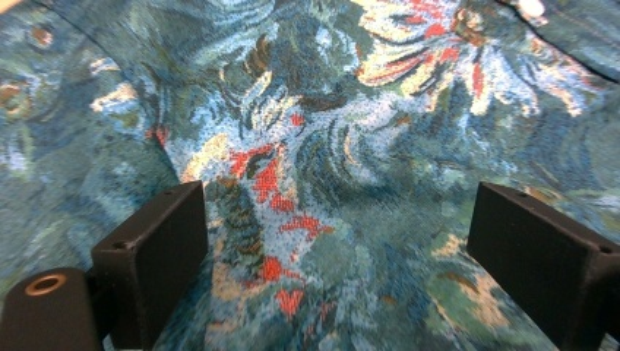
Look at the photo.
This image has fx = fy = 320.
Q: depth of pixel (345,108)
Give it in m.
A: 0.122 m.
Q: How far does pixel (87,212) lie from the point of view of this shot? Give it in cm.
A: 9.1 cm.
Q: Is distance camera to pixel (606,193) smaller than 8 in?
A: Yep.
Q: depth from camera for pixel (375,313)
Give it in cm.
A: 9.8 cm.
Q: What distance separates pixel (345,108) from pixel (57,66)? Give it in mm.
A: 114 mm.
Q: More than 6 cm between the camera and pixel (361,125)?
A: Yep.
